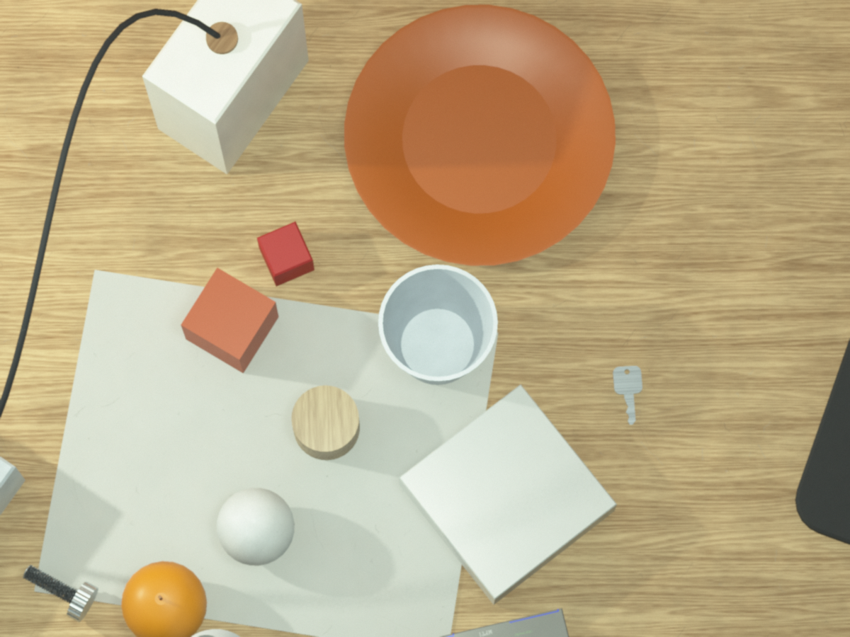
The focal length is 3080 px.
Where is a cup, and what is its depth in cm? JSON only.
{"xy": [438, 323], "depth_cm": 230.1}
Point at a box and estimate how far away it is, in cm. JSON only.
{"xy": [507, 494], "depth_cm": 224.4}
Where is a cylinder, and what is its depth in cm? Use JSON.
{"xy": [326, 422], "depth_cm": 225.2}
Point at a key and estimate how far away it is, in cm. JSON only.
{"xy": [628, 387], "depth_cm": 229.3}
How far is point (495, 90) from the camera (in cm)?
234.3
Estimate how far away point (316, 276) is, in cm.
231.5
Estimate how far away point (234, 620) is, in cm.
225.7
